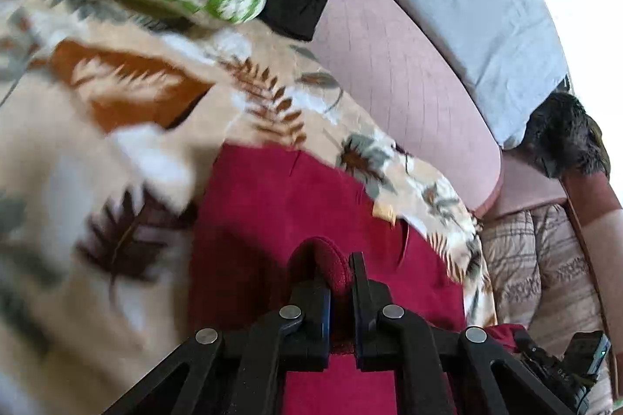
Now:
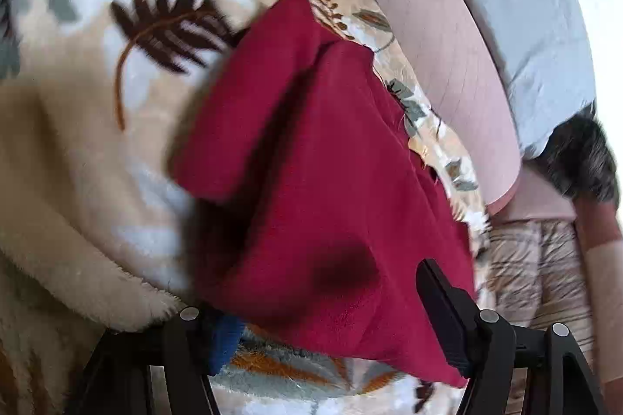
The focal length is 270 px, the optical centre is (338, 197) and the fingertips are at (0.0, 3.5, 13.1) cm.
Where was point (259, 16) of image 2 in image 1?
[202, 182]
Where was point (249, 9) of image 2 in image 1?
[185, 181]
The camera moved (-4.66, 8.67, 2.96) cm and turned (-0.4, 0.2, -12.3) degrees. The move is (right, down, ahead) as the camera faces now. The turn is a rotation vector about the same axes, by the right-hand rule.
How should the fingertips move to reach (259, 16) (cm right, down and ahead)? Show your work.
Same point in image 1: (202, 182)
Lens distortion: too large to triangulate
Depth ≈ 14.4 cm
Right of the camera ≈ -5.2 cm
Down from the camera ≈ -11.9 cm
From the fingertips = (right, down, depth) − fingertips = (-5.2, -11.9, 14.4) − (0.0, 3.5, 13.1) = (-5.2, -15.4, 1.3) cm
Between the fingers? no
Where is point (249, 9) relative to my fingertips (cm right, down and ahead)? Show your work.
Same point in image 1: (185, 181)
Lens distortion: too large to triangulate
Depth ≈ 13.7 cm
Right of the camera ≈ -5.7 cm
Down from the camera ≈ -12.1 cm
From the fingertips = (right, down, depth) − fingertips = (-5.7, -12.1, 13.7) − (0.0, 3.5, 13.1) = (-5.7, -15.6, 0.6) cm
Between the fingers? no
